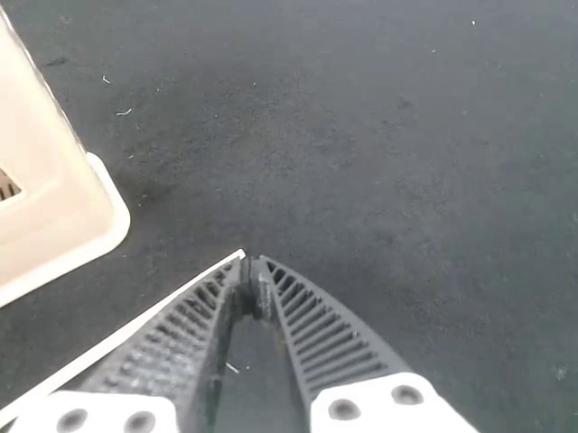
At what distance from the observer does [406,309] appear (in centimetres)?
18.4

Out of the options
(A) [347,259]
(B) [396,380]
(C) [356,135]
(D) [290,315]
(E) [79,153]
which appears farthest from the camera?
(C) [356,135]

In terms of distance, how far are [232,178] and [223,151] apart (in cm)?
2.0

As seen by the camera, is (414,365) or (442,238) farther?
(442,238)

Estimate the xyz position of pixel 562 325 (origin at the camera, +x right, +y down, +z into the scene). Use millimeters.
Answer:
(123, 51, 181)

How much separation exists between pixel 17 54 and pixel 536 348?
0.224 metres

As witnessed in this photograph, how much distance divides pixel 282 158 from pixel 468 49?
0.154 m

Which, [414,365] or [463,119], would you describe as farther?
[463,119]

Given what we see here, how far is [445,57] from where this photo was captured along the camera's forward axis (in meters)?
0.272

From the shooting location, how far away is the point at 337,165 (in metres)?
0.227

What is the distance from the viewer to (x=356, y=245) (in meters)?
0.201

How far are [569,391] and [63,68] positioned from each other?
0.330 m

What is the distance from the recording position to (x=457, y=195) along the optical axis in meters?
0.216

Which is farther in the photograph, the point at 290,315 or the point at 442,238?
the point at 442,238

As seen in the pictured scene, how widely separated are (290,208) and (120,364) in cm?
13.6

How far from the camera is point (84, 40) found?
0.288 metres

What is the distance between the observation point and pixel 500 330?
18.0 centimetres

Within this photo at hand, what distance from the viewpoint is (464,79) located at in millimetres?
261

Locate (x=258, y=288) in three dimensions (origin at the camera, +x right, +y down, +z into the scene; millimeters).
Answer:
(-7, 23, 122)

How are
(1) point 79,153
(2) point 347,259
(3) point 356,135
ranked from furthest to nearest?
(3) point 356,135 > (2) point 347,259 > (1) point 79,153

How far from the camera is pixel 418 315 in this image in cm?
18.3

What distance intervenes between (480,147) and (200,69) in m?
0.179

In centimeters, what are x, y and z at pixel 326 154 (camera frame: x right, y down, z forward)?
(2.4, -3.2, 23.1)
